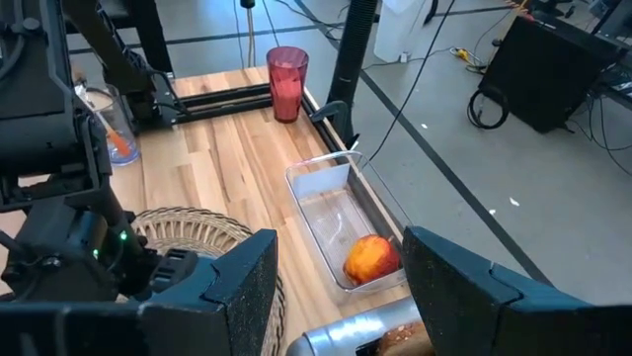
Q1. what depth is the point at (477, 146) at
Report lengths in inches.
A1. around 82.0 in

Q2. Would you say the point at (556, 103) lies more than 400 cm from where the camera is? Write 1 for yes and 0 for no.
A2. 0

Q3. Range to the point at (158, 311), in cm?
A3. around 3.8 cm

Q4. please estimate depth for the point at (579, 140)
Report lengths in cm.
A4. around 221.0 cm

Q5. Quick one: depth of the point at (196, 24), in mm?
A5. around 2846 mm

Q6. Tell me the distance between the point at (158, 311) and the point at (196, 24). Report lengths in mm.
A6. around 3304 mm

